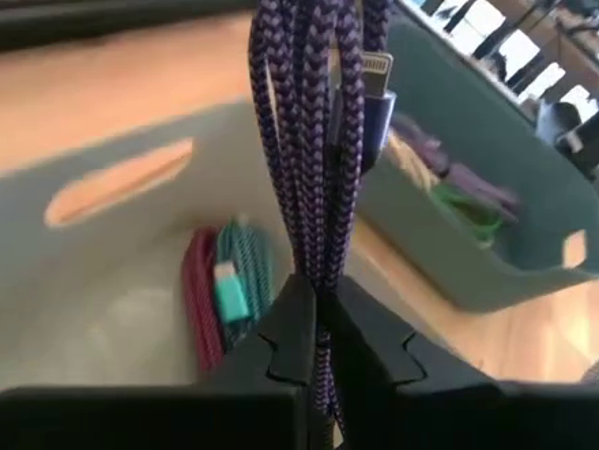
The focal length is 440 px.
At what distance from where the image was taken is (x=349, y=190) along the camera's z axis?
0.306ft

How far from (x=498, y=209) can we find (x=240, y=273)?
0.765 ft

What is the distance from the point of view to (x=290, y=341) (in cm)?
7.1

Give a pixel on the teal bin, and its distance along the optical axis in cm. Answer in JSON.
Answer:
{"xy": [524, 232], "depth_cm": 35.5}

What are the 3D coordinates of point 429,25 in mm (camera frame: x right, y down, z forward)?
(193, -296, 659)

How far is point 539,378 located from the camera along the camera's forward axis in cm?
30.4

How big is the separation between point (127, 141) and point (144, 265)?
7.2cm

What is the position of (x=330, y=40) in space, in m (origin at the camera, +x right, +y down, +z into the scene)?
(0.005, -0.033, 0.080)

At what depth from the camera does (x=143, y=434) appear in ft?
0.117

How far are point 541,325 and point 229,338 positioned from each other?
281 millimetres

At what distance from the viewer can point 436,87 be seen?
358 mm

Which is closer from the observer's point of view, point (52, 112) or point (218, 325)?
point (218, 325)

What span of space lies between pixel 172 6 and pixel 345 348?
0.309 metres

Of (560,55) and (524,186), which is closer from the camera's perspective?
(524,186)

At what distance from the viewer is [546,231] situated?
1.117ft

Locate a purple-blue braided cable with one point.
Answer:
(312, 135)

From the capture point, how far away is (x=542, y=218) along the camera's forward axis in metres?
0.349

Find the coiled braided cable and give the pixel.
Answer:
(317,267)

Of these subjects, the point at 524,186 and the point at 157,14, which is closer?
the point at 157,14

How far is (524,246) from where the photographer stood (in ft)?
1.144
